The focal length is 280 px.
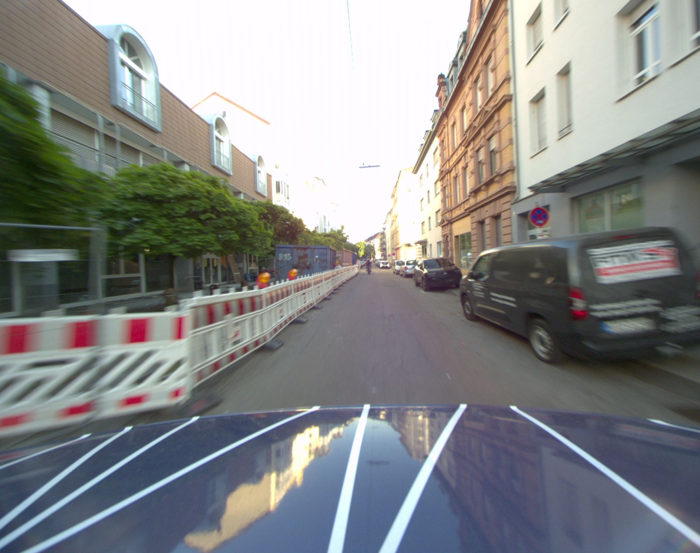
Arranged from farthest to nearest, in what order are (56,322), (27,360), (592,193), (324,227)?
1. (324,227)
2. (56,322)
3. (592,193)
4. (27,360)

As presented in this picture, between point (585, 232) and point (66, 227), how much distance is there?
1118 centimetres

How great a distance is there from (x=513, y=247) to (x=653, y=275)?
8559 millimetres

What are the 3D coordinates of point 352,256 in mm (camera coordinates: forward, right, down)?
(29558, 387, -2136)

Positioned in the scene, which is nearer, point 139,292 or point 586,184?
point 586,184

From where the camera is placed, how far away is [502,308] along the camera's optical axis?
4.84 meters

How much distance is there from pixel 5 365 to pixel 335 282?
520 inches

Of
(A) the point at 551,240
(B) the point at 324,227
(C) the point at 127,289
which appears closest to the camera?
(A) the point at 551,240

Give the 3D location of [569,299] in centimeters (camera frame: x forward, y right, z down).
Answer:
(328, 264, 27)

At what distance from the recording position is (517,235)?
10455 millimetres

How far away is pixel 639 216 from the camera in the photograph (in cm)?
592

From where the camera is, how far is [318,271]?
1358 centimetres

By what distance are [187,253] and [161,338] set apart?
6892mm

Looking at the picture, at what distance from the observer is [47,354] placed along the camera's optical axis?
8.74 feet

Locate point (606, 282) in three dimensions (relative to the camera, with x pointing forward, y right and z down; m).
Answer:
(3.19, 3.04, 0.07)

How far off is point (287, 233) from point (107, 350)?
1471cm

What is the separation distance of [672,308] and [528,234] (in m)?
8.13

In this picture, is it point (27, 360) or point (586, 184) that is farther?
point (586, 184)

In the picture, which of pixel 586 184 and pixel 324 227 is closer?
pixel 586 184

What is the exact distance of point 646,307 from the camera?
10.1 feet

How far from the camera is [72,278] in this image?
243 inches

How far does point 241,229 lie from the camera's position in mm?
9388

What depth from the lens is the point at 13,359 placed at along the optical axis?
257 centimetres
